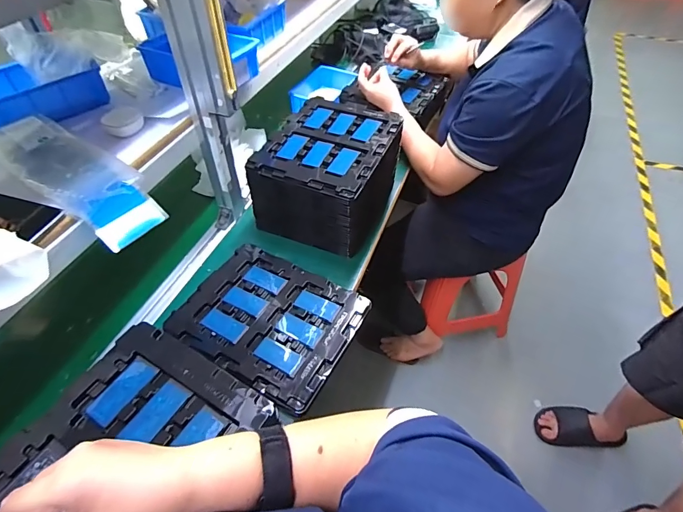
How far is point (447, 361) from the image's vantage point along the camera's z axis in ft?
4.699

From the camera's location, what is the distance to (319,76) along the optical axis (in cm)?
122.6

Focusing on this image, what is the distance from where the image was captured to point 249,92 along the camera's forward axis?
0.820m

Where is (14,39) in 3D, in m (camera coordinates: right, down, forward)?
(-0.584, -0.387, 0.701)

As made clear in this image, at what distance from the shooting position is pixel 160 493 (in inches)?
10.50

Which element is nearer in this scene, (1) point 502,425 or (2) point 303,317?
(2) point 303,317

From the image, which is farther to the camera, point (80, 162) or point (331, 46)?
point (331, 46)

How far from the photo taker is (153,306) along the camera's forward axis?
70.6 centimetres

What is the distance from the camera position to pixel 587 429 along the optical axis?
4.091 ft

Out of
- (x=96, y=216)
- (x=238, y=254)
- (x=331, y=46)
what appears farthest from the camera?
(x=331, y=46)

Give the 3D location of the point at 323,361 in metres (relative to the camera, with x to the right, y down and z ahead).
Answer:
(-0.027, 0.161, 0.599)

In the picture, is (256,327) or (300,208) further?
(300,208)

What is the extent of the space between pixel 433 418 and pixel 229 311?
1.419ft

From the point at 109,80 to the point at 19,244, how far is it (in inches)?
20.01

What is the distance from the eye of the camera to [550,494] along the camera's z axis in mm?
1252

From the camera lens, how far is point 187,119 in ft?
2.266

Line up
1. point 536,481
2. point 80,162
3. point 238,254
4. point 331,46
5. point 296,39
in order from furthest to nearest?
point 331,46, point 536,481, point 296,39, point 238,254, point 80,162

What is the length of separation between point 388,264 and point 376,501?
1173mm

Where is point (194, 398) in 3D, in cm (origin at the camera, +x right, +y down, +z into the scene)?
(-16.5, 16.0, 44.2)

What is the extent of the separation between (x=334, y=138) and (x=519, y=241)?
56.1 centimetres

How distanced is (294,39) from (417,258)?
2.177 ft

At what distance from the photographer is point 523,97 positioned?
75.2cm

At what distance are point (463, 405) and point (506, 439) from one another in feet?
0.547
